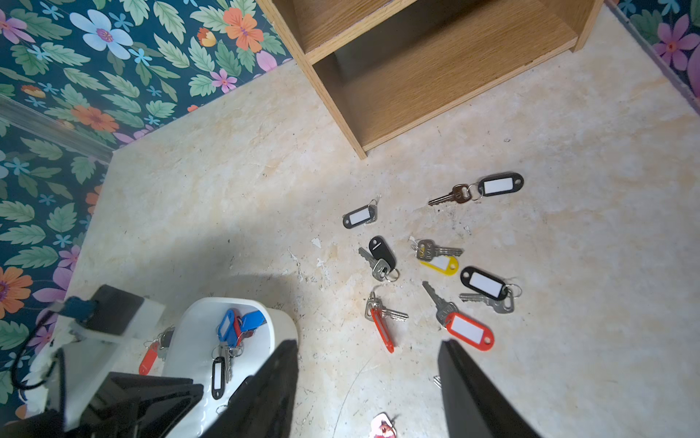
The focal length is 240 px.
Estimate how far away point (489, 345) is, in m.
0.248
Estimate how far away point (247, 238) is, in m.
0.415
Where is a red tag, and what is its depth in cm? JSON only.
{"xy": [151, 353], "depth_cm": 41.1}
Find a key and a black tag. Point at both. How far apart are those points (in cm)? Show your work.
Key: pixel (428, 250), depth ≈ 30.1 cm
Black tag: pixel (380, 250), depth ≈ 32.1 cm
Gap across the image ≈ 5.8 cm
Depth gap = 32.1 - 30.1 = 2.0 cm
Total distance = sqrt(gap across the image^2 + depth gap^2) = sqrt(5.8^2 + 2.0^2) = 6.1 cm
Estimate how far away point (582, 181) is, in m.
0.269
